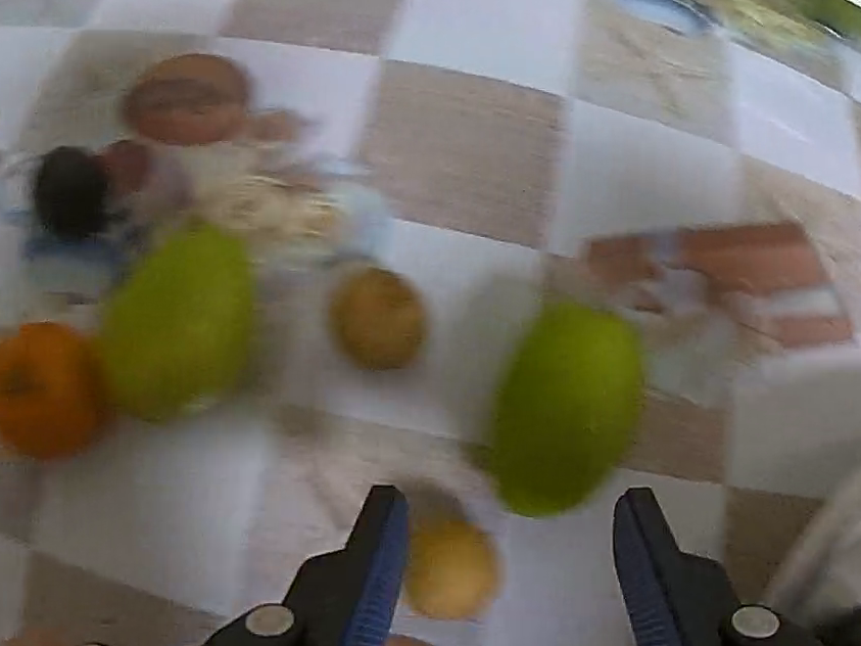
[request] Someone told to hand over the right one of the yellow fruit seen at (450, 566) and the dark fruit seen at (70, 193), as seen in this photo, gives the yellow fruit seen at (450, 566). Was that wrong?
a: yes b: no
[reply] b
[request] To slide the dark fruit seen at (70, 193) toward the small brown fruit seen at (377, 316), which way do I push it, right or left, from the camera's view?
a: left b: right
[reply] b
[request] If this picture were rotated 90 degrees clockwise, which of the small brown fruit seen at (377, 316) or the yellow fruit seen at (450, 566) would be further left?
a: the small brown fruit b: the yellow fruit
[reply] b
